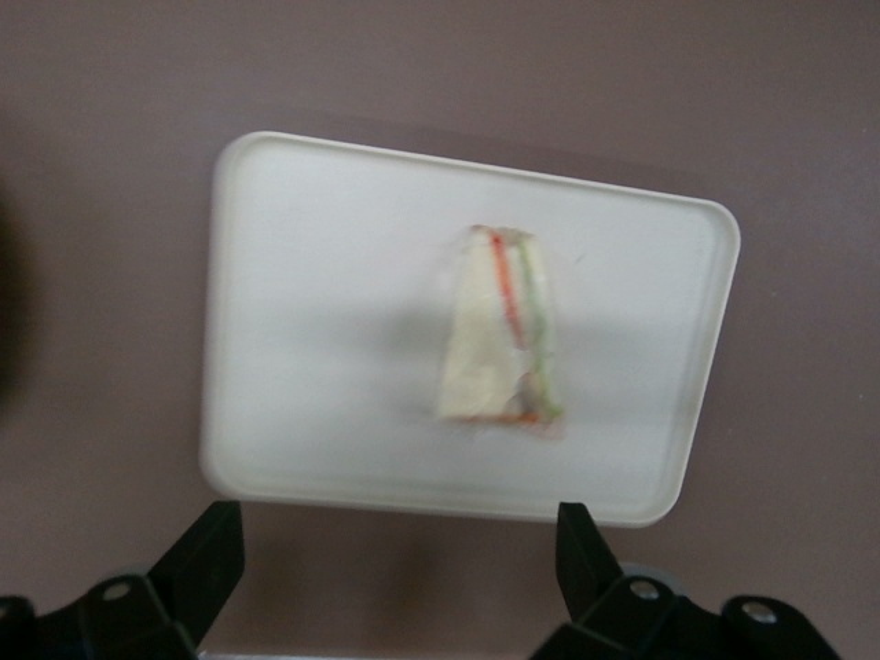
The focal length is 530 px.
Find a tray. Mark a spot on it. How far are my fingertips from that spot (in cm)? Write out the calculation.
Where the fingertips would meet: at (404, 508), depth ~ 16.3 cm
Tray: at (316, 275), depth ~ 38.1 cm
Forward = object depth - fingertip depth = 38.1 - 16.3 = 21.8 cm
Right of the fingertips ~ -7.8 cm
Down from the fingertips ~ -9.6 cm
Distance = sqrt(forward**2 + right**2 + down**2) = sqrt(21.8**2 + (-7.8)**2 + (-9.6)**2) = 25.1 cm
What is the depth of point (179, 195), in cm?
36.3
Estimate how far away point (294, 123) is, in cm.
36.0
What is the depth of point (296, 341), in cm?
39.0
